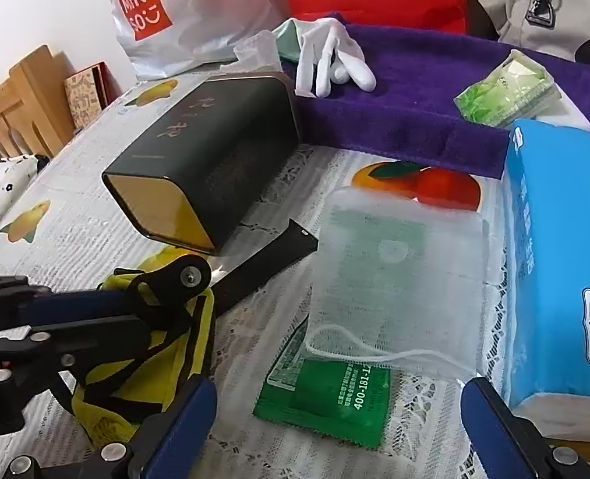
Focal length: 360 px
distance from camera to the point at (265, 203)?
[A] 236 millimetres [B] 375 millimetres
A
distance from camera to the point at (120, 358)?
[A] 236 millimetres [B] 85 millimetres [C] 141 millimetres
C
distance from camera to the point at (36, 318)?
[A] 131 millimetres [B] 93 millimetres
A
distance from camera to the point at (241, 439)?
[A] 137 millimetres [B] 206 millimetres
A
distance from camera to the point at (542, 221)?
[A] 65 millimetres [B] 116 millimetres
B
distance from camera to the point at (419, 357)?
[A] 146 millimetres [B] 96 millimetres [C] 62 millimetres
A
